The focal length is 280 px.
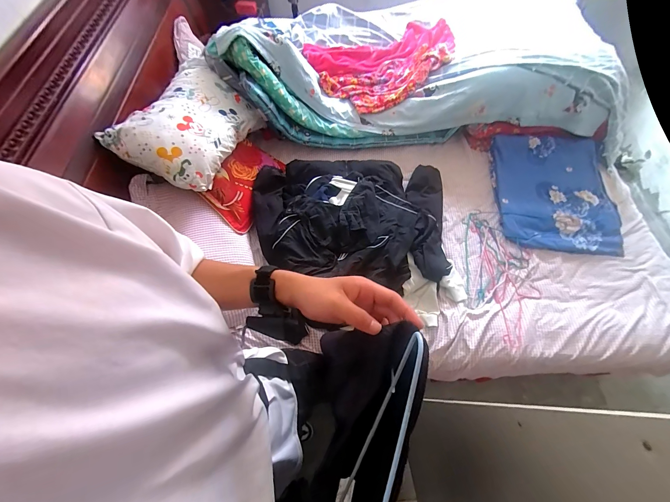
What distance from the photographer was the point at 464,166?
1452mm

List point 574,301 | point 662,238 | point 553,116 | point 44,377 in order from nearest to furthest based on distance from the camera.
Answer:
1. point 44,377
2. point 574,301
3. point 553,116
4. point 662,238

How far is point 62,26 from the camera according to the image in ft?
3.00

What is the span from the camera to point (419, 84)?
141.2 cm

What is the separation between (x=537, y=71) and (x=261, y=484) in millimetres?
1753

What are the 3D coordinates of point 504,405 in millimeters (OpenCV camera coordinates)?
(713, 651, 1187)

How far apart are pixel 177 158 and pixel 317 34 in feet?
4.03

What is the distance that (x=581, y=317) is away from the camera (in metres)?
1.10

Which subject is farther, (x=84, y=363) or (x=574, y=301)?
(x=574, y=301)

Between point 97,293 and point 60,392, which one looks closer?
point 60,392

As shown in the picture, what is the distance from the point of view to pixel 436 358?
3.433 ft

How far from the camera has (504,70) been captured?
126.8 centimetres

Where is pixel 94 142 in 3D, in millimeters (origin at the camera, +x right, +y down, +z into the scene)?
(-842, -381, 988)

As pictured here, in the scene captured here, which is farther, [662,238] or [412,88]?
[662,238]

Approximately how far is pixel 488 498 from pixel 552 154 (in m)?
1.55

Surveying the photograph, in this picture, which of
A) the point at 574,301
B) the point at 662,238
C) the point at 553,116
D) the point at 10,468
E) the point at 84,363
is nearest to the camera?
the point at 10,468

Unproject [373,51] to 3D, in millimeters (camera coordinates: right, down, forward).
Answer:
(222, -1151, 1625)

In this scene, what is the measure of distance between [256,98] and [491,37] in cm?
141.3

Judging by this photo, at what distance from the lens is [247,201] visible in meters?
1.13

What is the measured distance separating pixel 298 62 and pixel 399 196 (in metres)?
0.74

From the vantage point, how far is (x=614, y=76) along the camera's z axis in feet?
4.23

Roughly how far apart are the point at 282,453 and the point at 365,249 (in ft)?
2.43

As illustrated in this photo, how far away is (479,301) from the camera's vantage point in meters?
1.13
